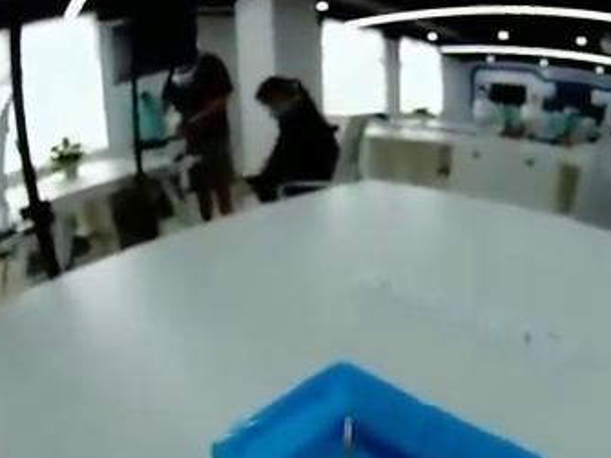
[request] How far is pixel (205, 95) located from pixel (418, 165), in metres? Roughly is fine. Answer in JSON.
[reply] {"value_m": 2.1}
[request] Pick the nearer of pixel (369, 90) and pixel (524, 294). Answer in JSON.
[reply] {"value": "pixel (524, 294)"}
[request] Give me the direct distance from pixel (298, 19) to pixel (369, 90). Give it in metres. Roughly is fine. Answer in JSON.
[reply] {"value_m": 1.9}
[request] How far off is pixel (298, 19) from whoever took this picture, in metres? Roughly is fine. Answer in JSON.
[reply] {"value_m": 3.5}
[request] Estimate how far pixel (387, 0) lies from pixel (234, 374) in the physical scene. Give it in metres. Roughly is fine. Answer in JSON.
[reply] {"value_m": 5.1}
